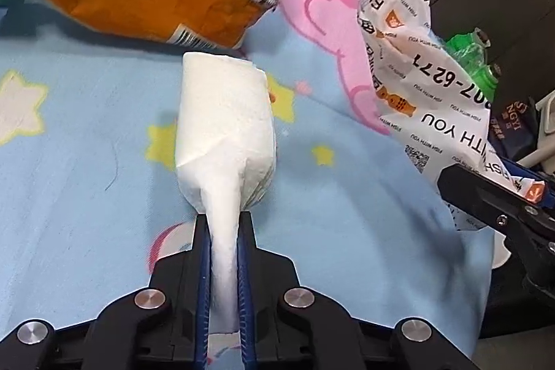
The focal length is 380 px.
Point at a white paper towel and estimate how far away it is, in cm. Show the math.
Location: (224, 141)
Endpoints: (182, 192), (263, 192)
Span in the image = 263 − 182 = 81 px
Actual span ≈ 2.9 cm
Distance from the camera = focal length × actual span / span in the image = 380 × 2.9 / 81 = 13.6 cm
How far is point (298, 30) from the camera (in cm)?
24.2
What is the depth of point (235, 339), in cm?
14.2
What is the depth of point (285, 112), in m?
0.21
